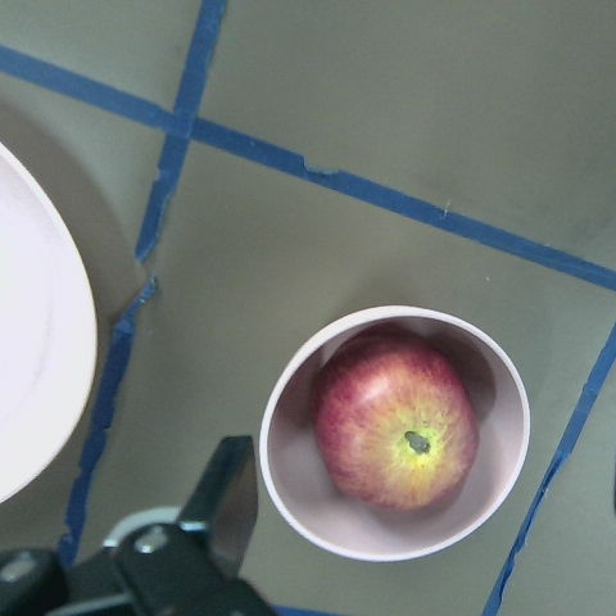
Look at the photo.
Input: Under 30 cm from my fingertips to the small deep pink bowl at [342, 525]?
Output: yep
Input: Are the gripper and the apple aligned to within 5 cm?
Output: yep
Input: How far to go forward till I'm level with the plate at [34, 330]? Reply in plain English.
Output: The plate is 10.3 cm ahead.
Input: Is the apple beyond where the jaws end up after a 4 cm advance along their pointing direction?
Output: yep
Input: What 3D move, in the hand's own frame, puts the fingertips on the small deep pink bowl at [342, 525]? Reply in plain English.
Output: Move 3.6 cm to the left, 8.4 cm down and 9.9 cm forward.
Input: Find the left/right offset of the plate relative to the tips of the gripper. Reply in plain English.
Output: Estimate: 17.0 cm to the left.
